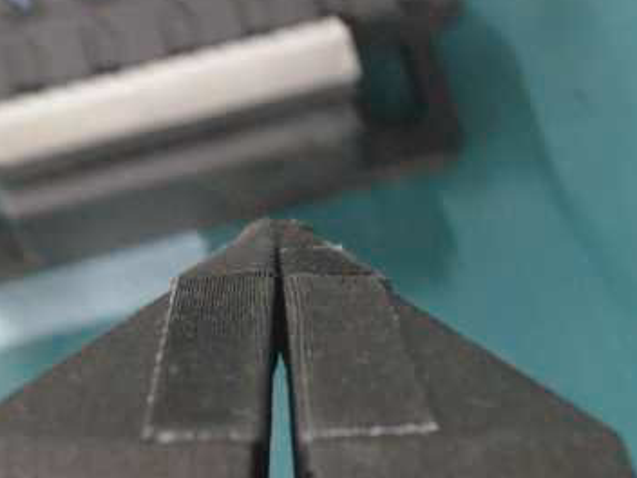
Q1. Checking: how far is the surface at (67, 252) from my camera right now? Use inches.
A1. 13.1 in.

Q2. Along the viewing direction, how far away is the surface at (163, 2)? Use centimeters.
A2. I'd estimate 31.3 cm.

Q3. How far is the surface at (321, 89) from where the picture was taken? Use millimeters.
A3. Around 307 mm.

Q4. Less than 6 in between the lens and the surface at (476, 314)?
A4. No

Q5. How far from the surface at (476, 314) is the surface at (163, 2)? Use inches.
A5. ~4.9 in

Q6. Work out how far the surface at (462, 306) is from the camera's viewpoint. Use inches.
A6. The camera is 13.4 in from the surface at (462, 306).

